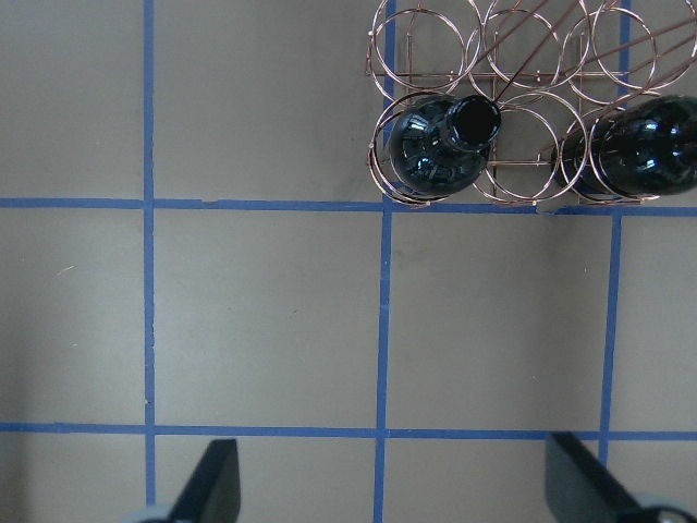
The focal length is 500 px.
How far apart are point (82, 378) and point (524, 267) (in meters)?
0.479

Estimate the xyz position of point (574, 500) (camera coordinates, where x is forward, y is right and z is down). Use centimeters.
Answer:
(12.5, 5.5, 6.1)

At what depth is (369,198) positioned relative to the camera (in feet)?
1.698

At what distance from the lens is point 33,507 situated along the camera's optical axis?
542mm

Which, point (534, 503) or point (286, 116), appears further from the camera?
point (534, 503)

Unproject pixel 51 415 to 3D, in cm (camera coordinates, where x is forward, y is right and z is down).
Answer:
(53.4, -32.4, 16.8)

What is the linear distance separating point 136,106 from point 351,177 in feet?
0.750

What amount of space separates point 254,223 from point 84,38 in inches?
9.88

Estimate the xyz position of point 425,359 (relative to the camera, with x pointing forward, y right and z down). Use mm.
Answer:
(531, 74, 106)

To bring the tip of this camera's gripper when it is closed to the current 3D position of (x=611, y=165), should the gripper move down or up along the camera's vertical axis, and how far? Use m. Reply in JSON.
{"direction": "up", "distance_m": 0.132}

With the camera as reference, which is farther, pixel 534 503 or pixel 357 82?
pixel 534 503

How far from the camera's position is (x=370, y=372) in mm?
532

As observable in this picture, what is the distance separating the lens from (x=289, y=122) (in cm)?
51.1

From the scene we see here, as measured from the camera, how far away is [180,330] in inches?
20.76

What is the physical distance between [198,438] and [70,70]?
15.84 inches

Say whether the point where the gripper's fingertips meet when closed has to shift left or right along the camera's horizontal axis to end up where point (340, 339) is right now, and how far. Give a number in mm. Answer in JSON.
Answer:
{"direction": "left", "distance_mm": 26}

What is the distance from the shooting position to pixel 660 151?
347 mm

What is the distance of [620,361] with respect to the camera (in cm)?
53.1

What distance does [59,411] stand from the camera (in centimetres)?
53.3

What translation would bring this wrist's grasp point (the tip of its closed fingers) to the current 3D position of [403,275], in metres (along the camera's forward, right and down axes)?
(0.364, 0.040, -0.042)

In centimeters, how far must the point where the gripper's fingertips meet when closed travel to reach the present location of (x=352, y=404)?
38.7

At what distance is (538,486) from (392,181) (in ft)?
1.191

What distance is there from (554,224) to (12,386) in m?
0.595

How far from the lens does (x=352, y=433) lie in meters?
0.537
